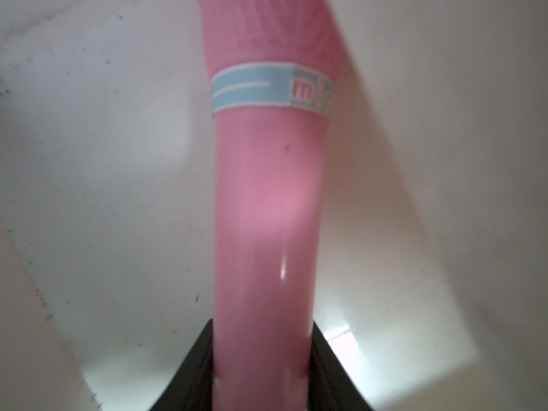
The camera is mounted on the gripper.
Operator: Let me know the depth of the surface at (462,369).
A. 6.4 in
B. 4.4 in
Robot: B.
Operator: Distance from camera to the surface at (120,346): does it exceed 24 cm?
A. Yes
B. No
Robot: B.
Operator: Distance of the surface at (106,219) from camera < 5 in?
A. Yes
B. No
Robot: A.
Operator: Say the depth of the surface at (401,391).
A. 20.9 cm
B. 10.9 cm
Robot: B.
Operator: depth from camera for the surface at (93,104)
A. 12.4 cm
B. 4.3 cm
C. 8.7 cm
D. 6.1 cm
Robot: C.
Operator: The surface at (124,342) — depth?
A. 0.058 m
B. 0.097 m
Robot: B.
